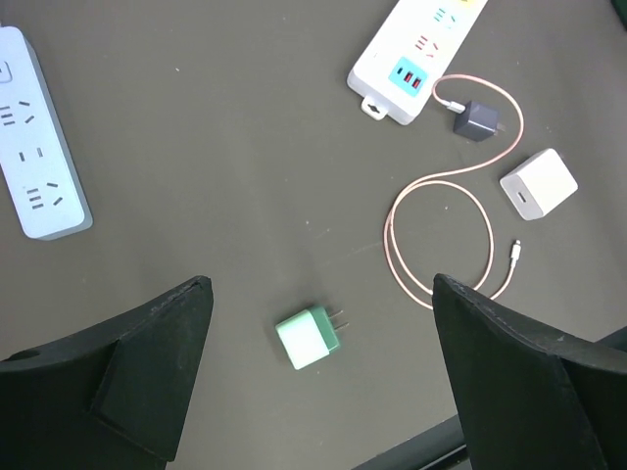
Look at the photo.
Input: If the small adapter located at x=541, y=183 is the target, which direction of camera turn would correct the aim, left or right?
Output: right
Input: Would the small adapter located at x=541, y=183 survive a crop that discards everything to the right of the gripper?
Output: no
